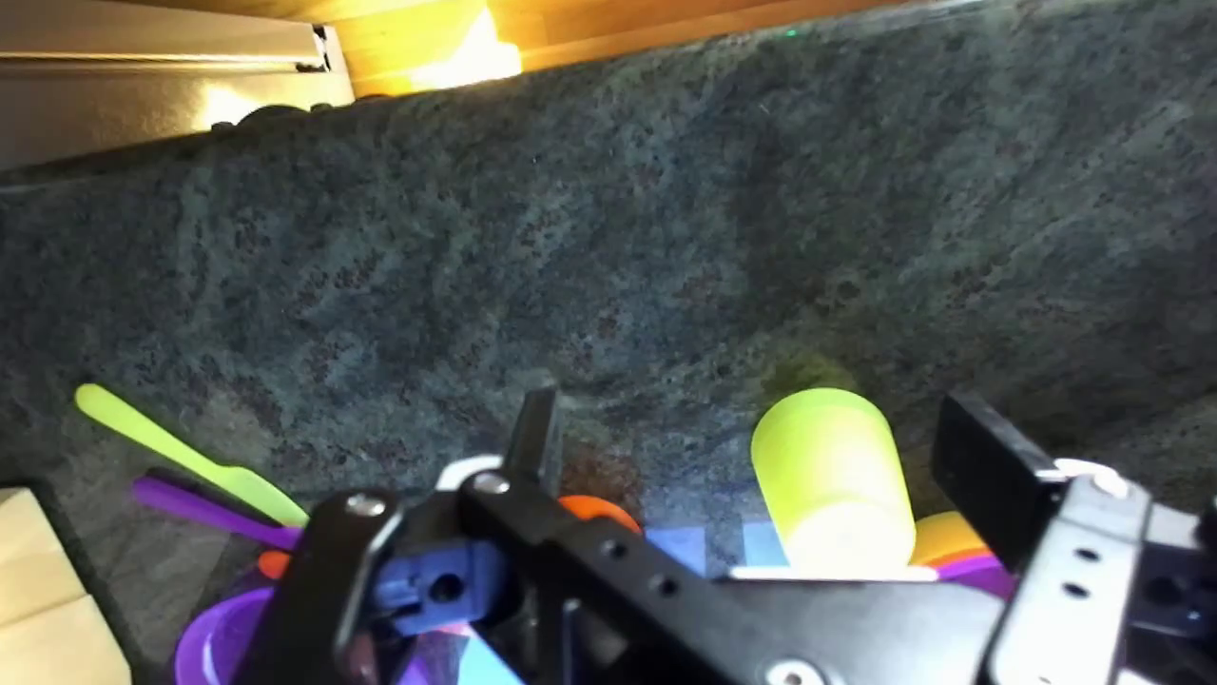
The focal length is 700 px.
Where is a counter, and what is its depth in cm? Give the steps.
Location: (569, 258)
Endpoints: (583, 65), (648, 521)
Apparent size = sqrt((648 - 583)^2 + (521 - 65)^2) = 461 px
True size ≈ 25.5 cm
Depth = focal length * true size / apparent size = 700 * 25.5 / 461 = 38.7 cm
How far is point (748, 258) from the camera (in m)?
0.350
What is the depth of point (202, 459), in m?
0.433
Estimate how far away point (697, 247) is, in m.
0.351
